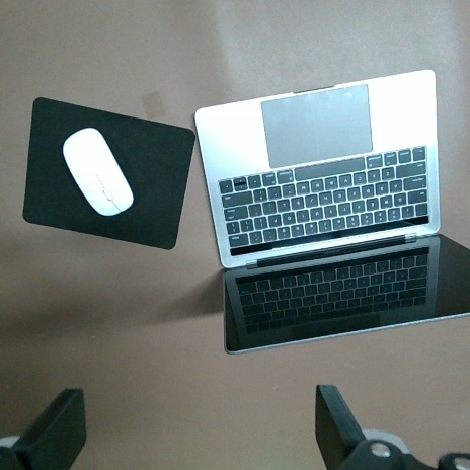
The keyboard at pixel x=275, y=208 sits 380 millimetres from the gripper's fingertips.
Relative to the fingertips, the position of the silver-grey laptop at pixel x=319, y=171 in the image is higher.
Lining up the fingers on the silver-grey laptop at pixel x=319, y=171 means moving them 130 millimetres to the right and 130 millimetres up.
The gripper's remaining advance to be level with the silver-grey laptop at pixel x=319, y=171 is 357 millimetres.
